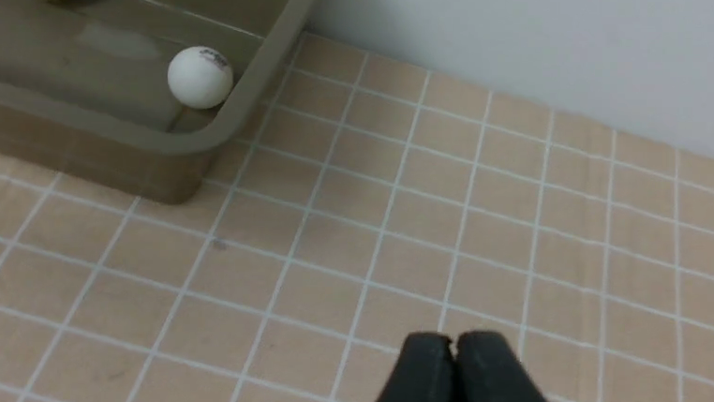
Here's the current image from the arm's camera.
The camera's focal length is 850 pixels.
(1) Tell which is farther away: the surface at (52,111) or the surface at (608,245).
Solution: surface at (608,245)
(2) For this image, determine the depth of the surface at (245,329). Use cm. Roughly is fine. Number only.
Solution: 47
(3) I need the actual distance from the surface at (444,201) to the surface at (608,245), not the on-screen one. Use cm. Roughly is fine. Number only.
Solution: 11
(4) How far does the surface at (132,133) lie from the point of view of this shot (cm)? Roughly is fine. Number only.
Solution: 43
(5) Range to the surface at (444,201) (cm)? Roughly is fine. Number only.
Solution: 55
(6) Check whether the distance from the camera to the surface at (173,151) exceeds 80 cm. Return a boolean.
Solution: false
